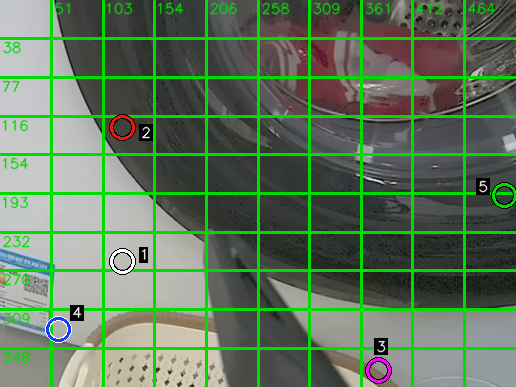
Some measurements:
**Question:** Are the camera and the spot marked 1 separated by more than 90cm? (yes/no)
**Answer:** No.

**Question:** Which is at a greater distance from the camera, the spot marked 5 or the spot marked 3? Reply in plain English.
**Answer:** The spot marked 3, I'd say.

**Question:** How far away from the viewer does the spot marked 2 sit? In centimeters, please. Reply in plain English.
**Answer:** Its depth is about 35.2cm.

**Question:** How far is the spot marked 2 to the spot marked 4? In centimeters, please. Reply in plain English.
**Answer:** Approximately 26.8cm.

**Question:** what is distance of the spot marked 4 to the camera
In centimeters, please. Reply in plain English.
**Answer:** Roughly 51.9cm from the viewpoint.

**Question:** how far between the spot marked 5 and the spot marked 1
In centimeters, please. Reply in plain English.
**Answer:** Close to 28.6cm.

